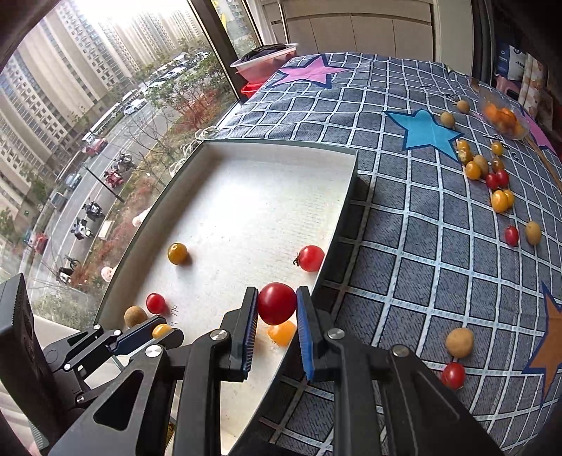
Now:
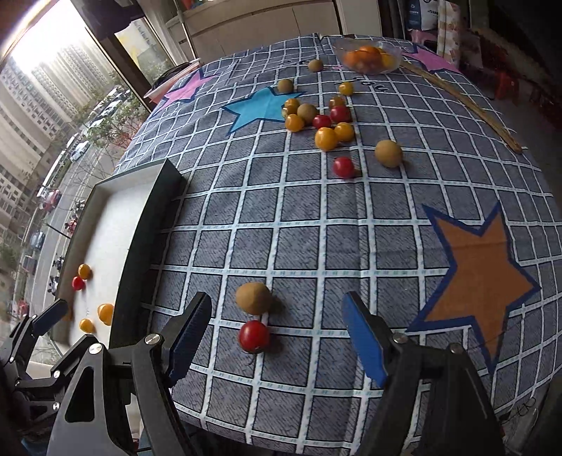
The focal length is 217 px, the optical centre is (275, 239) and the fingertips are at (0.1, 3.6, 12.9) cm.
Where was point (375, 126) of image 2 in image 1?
[520, 199]
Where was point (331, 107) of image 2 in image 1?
[496, 168]
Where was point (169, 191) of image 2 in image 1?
[351, 191]
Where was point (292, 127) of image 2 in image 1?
[471, 174]
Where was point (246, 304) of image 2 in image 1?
[462, 349]
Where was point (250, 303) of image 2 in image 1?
[467, 347]
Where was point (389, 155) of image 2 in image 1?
[536, 235]
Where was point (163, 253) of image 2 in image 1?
[346, 270]
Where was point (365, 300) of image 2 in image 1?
[511, 349]
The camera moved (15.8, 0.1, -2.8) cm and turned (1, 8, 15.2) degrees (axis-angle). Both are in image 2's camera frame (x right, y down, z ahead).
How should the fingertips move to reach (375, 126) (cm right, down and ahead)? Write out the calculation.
Match in image 1: (520, 199)
Lens distortion: too large to triangulate
Depth: about 20.4 cm
Right of the camera: about 11.5 cm
Down from the camera: about -13.0 cm
From the fingertips = (right, down, depth) - fingertips = (11.5, -13.0, 20.4) - (0.1, 3.6, 12.9) = (11.4, -16.6, 7.5) cm
Between the fingers? no
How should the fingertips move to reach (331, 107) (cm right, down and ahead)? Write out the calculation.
Match in image 1: (496, 168)
Lens distortion: too large to triangulate
Depth: about 22.0 cm
Right of the camera: about 6.7 cm
Down from the camera: about -16.0 cm
From the fingertips = (right, down, depth) - fingertips = (6.7, -16.0, 22.0) - (0.1, 3.6, 12.9) = (6.6, -19.6, 9.1) cm
Between the fingers? no
